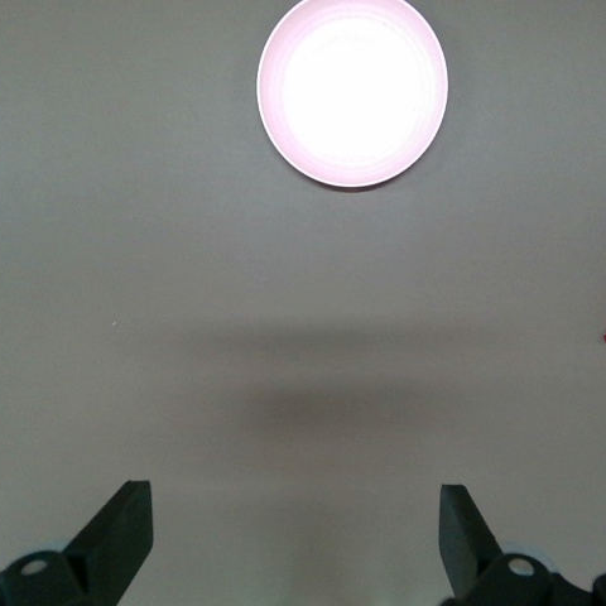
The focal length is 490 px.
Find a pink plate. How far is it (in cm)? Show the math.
Pixel: (351, 75)
Edge pixels: (258, 93), (446, 93)
Size in pixels = 446 - 258 = 188 px
Actual size ~ 19.7 cm
Depth = focal length * actual size / size in pixels = 490 * 19.7 / 188 = 51.3 cm
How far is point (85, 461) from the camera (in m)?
0.609
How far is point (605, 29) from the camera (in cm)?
51.0
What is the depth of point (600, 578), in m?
0.099
